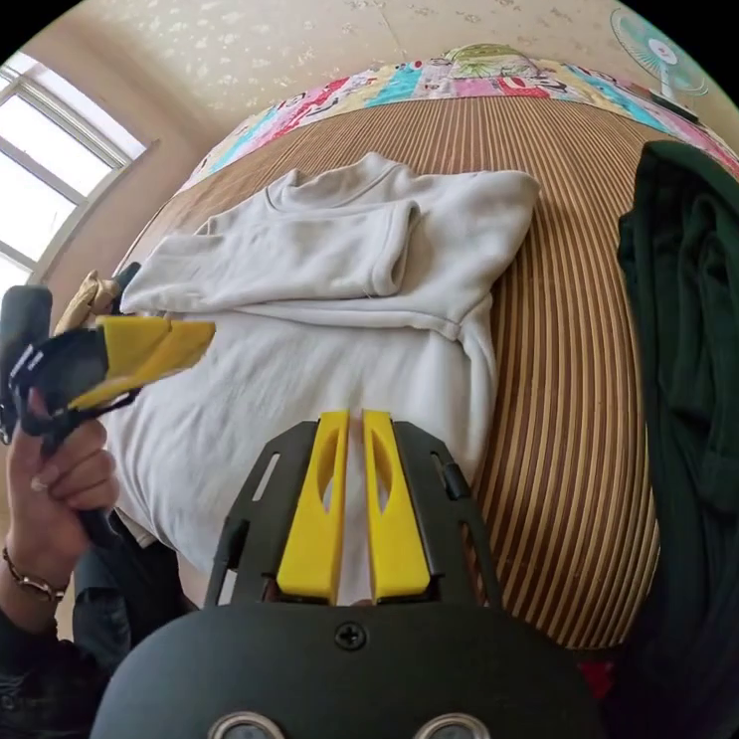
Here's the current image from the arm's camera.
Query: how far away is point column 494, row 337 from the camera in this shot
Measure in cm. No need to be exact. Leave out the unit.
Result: 17
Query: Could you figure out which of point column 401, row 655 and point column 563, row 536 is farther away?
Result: point column 563, row 536
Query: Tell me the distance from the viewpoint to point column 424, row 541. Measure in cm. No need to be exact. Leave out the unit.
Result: 6
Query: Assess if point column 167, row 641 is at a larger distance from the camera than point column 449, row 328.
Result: no
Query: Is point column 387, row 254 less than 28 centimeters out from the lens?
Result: yes
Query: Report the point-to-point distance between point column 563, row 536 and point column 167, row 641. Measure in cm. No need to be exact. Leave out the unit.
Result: 16
